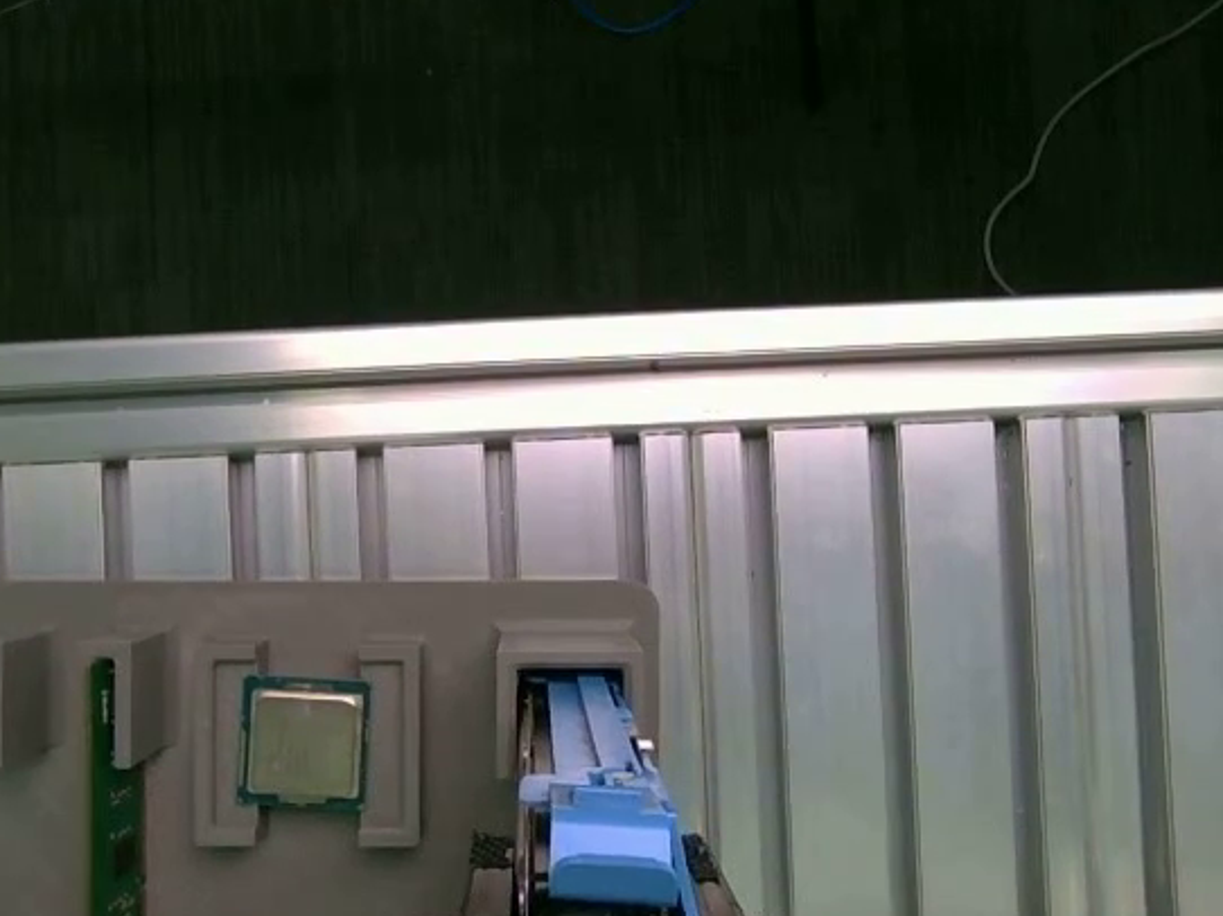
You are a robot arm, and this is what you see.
Am I right that the square metal chip seen at (303, 725) is wider than 0.76 in? Write 1 for yes and 0 for no.
1

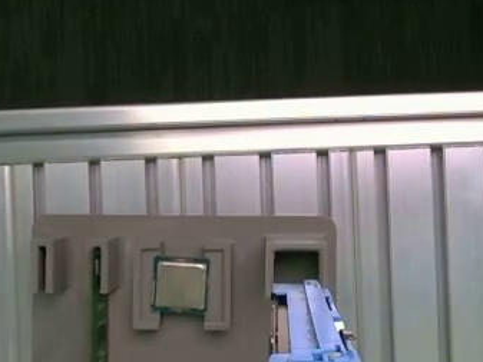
Am I right that the small chip seen at (182, 278) is wider than 0.7 in? Write 1 for yes and 0 for no.
1

